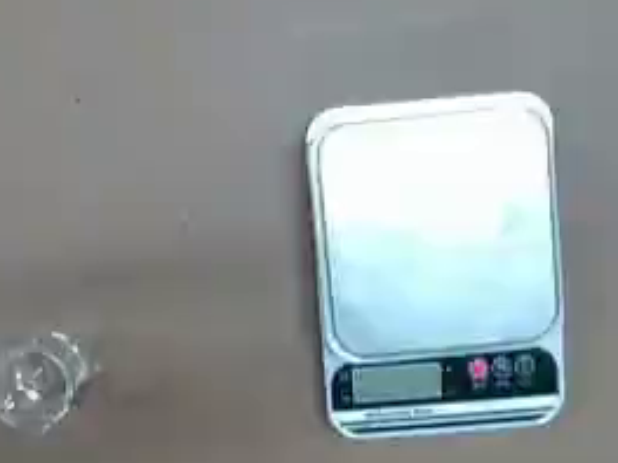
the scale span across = 0.143 m
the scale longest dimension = 0.203 m
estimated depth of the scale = 0.532 m
